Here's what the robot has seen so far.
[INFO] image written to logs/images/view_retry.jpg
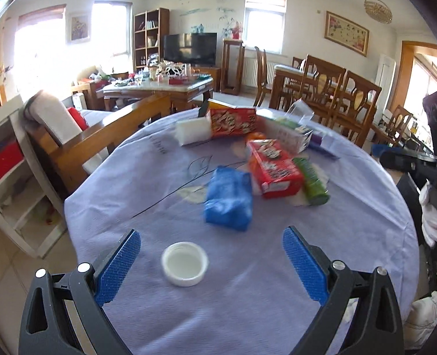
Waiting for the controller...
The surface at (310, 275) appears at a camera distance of 6.6 cm.
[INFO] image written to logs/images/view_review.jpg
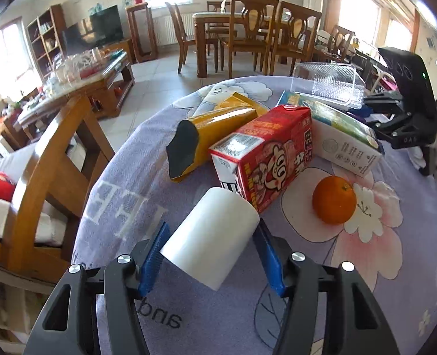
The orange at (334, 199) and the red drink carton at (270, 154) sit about 5.9 cm from each other.
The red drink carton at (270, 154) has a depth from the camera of 10.9 cm.
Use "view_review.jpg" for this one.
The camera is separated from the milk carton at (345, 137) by 13.1 cm.
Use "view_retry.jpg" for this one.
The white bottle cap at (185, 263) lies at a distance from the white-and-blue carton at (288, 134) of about 24.6 cm.
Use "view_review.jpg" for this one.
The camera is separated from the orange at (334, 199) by 10.9 cm.
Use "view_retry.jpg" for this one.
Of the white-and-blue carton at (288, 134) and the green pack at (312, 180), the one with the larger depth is the white-and-blue carton.
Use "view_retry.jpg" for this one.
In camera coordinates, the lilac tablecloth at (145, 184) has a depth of 21.8 cm.
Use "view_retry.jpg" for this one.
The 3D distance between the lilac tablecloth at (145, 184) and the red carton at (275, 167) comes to 16.6 cm.
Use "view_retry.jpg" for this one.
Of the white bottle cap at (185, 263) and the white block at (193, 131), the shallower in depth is the white bottle cap.
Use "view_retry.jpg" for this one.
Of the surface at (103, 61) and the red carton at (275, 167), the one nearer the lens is the red carton at (275, 167).
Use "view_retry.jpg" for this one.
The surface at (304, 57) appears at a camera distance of 258.0 cm.
